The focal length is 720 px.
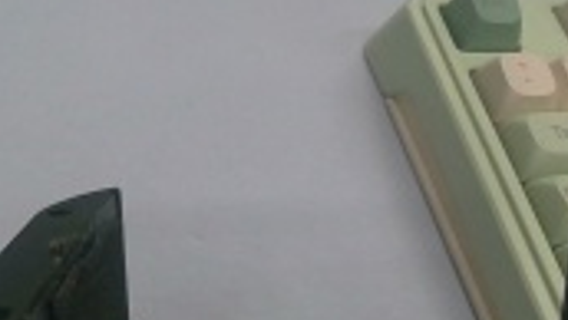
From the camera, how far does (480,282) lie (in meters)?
0.18

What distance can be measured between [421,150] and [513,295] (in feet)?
0.18

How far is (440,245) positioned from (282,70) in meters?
0.08

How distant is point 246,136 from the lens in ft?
0.69

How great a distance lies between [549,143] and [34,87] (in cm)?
14.3

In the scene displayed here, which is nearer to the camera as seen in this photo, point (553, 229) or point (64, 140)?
point (553, 229)

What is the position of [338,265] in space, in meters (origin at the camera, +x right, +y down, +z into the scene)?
(0.014, 0.027, 0.183)

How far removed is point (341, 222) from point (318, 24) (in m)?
0.09

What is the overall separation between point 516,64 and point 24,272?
15.0 cm

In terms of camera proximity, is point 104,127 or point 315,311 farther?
point 104,127

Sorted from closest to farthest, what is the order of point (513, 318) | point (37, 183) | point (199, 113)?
1. point (513, 318)
2. point (37, 183)
3. point (199, 113)

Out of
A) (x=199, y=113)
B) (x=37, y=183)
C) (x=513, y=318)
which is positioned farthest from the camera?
(x=199, y=113)

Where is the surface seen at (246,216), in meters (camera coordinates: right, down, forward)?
(-0.010, 0.015, 0.189)

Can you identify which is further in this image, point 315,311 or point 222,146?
point 222,146

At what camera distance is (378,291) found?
0.18m

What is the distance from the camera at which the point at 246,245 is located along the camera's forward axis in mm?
183

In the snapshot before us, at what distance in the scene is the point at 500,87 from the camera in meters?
0.19

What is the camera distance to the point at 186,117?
0.21 meters

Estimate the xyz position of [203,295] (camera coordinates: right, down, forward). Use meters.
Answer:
(-0.019, 0.033, 0.170)

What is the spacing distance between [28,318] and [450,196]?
140 millimetres

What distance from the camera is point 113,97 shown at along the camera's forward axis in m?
0.21

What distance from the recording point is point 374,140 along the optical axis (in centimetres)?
21.8

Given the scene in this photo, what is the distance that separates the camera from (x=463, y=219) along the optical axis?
18.4cm
